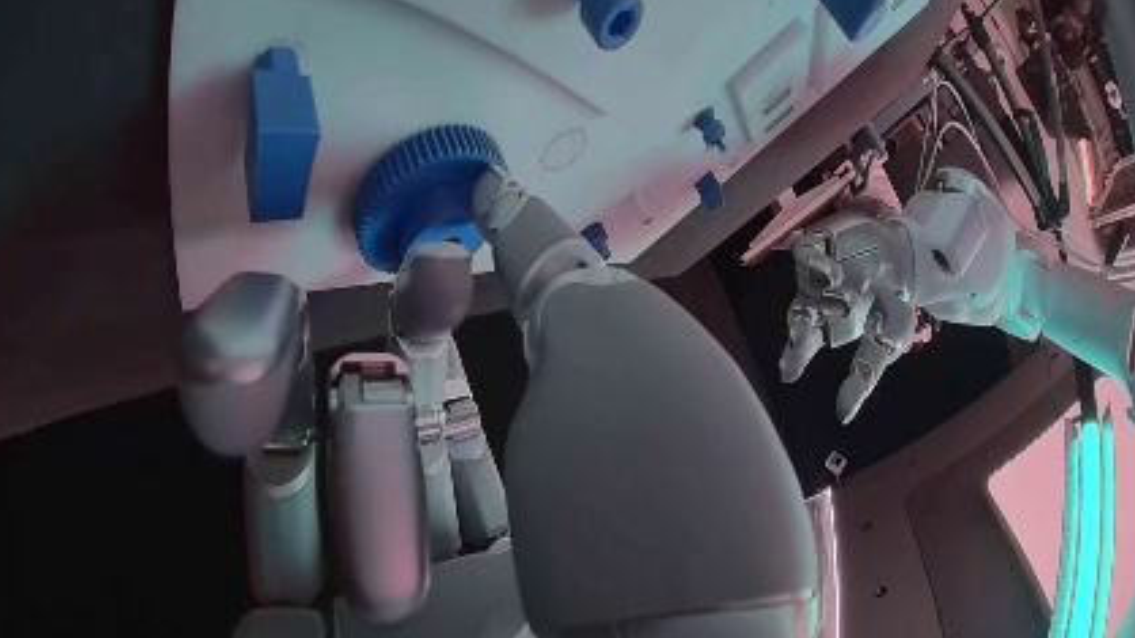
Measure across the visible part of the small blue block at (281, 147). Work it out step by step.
Real span: about 3.0 cm
Opposite edges: (277, 222), (288, 51)
Span in the image = sqrt((288 - 277)^2 + (222 - 51)^2) = 171 px
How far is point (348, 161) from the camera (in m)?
0.10
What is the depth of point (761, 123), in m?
0.21
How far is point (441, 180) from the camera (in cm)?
11.3
